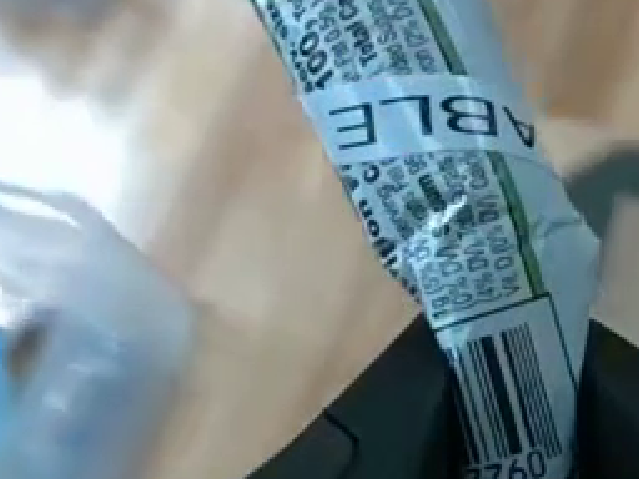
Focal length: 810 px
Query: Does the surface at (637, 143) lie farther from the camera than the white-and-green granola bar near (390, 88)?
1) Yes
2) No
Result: 1
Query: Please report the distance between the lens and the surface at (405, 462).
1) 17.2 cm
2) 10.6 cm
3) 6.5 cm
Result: 3
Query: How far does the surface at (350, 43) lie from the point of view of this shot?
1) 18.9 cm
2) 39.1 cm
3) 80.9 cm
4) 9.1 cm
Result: 4
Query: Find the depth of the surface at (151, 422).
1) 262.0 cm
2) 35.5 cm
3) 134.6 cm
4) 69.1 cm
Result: 2
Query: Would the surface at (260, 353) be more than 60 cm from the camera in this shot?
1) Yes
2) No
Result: 2
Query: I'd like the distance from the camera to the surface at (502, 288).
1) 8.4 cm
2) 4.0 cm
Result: 1
